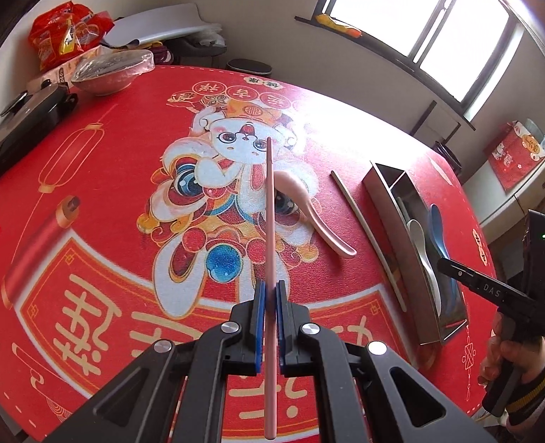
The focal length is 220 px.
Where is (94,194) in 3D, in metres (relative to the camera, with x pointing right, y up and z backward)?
(-0.212, 0.035, -0.194)

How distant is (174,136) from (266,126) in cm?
15.3

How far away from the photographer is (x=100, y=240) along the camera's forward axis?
6.73 inches

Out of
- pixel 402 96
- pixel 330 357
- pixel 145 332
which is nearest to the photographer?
pixel 330 357

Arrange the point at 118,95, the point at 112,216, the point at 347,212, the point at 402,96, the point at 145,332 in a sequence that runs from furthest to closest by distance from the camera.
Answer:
the point at 402,96
the point at 118,95
the point at 347,212
the point at 112,216
the point at 145,332

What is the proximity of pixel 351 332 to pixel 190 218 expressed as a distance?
0.20 metres

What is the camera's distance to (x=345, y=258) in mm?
228

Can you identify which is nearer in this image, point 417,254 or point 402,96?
point 417,254

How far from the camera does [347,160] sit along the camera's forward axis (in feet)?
1.17

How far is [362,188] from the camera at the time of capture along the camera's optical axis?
32.4cm

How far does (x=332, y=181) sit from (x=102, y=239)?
1.007ft

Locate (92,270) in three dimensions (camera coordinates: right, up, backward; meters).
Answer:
(-0.174, -0.046, -0.153)

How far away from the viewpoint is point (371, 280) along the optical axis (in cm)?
23.4

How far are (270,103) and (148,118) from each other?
0.24 m

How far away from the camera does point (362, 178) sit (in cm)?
33.9

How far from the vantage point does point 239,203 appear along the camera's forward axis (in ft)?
0.80

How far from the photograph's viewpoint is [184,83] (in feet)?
1.24

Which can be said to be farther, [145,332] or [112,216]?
[112,216]

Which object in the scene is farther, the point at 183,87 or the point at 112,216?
the point at 183,87

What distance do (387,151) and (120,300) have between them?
21.59 inches

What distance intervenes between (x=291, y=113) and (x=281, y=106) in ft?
0.09

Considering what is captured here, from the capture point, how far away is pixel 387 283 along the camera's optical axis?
23.8 centimetres

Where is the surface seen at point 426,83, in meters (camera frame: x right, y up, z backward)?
(0.995, 0.901, -0.924)
